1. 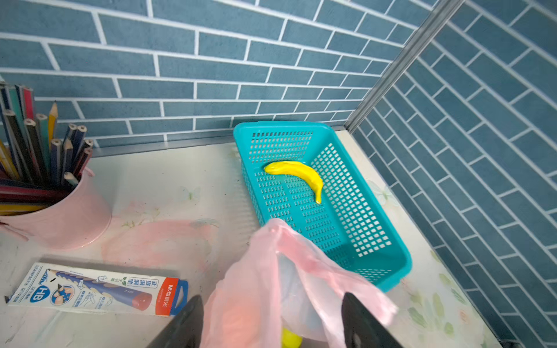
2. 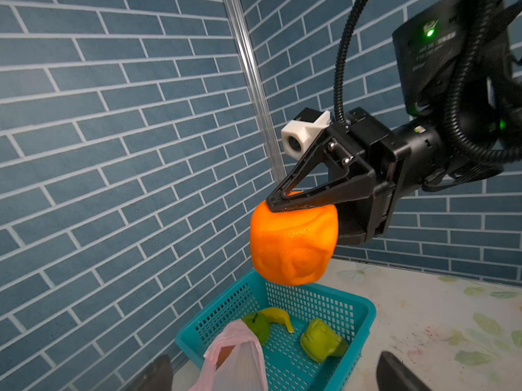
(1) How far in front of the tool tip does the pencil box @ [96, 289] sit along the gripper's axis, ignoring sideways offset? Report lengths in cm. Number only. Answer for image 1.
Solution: 12.5
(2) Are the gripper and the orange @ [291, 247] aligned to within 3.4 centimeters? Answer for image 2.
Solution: yes
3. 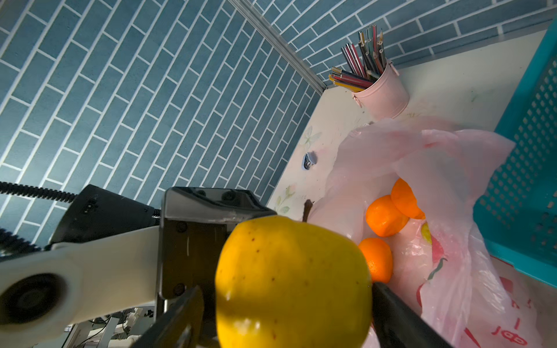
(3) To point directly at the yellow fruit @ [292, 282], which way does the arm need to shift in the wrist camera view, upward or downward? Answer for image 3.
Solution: up
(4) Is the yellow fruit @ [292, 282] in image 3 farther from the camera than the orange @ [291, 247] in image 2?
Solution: no
